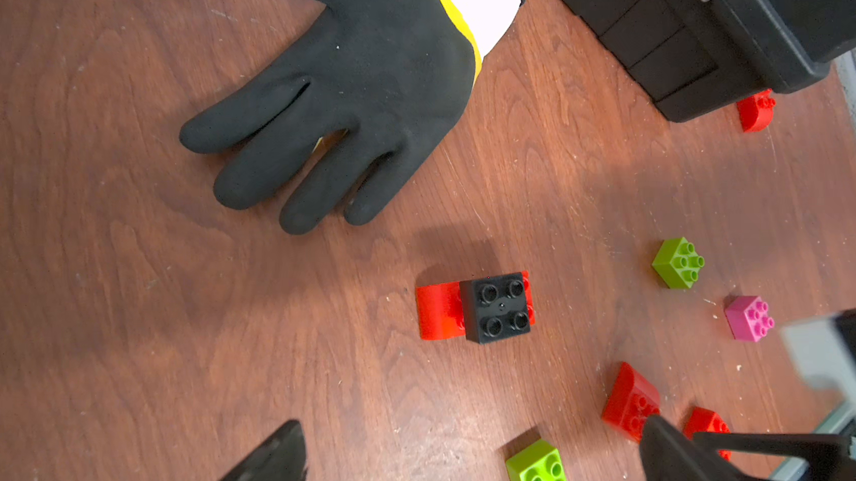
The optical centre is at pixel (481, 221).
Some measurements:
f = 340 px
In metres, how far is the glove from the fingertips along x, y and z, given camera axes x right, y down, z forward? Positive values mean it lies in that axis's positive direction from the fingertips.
(-0.064, -0.145, 0.124)

